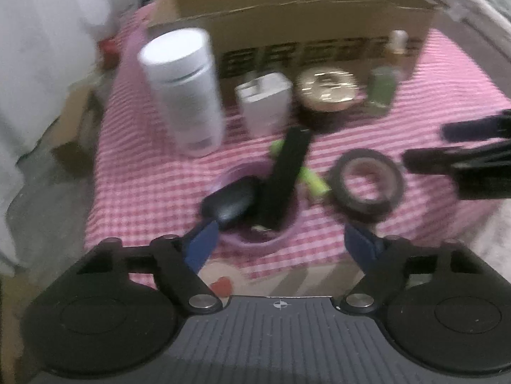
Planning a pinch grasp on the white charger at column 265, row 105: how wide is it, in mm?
approx. 50 mm

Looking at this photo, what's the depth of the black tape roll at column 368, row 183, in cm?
approx. 22.6 cm

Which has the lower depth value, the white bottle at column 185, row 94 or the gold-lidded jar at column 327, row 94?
the white bottle

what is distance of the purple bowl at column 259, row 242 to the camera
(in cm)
approx. 18.7 cm

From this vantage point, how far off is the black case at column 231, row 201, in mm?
approx. 182 mm

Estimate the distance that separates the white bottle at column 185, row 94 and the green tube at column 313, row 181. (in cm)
approx. 12.1 cm

